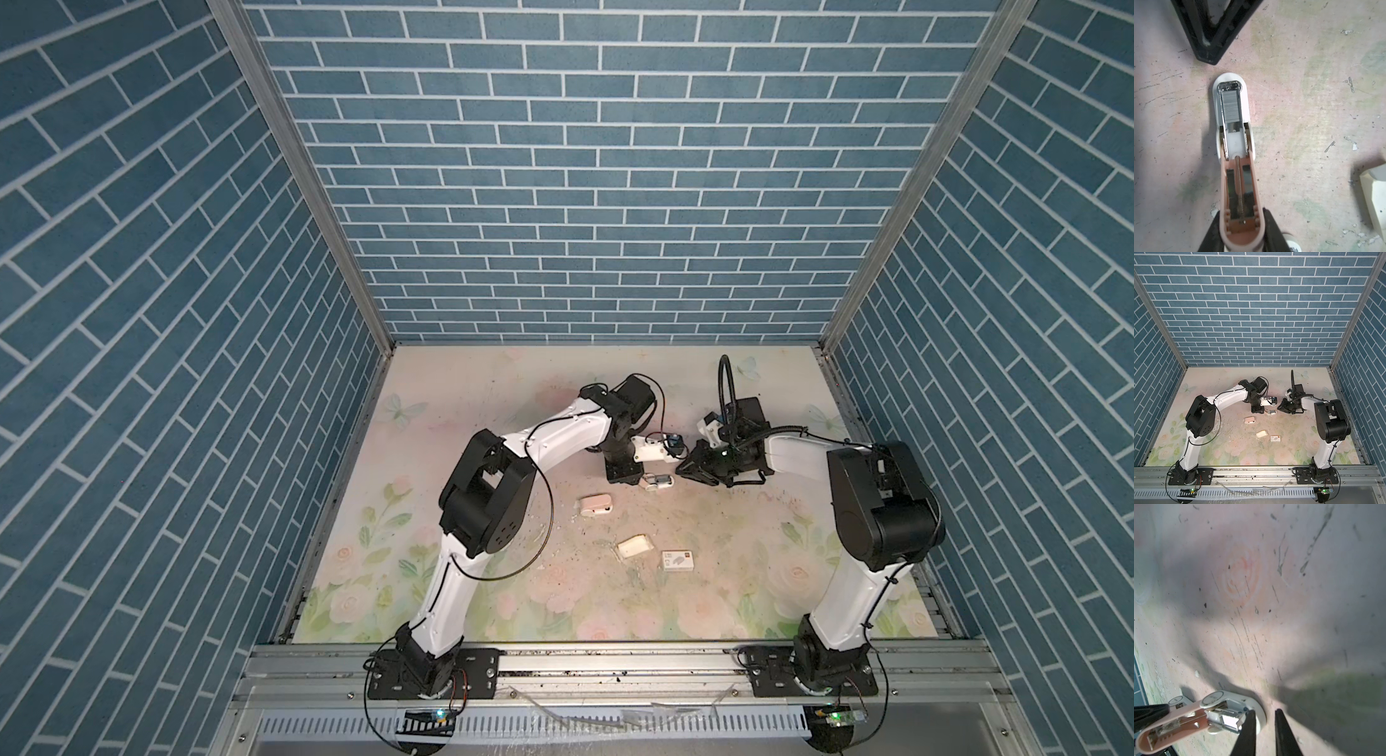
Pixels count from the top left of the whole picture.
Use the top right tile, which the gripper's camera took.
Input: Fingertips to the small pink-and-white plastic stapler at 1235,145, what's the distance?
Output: 4.3 centimeters
